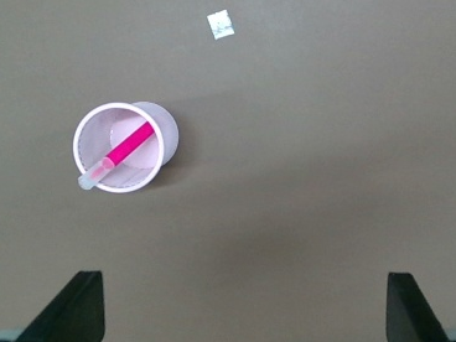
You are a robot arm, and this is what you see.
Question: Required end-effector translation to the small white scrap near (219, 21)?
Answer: 5.8 cm to the left, 12.0 cm up, 40.7 cm forward.

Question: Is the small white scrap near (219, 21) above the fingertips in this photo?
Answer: Yes.

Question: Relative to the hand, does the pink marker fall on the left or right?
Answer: Left.

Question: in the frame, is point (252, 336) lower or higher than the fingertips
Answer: Lower.

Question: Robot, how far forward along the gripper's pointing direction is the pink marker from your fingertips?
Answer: ~34.3 cm.

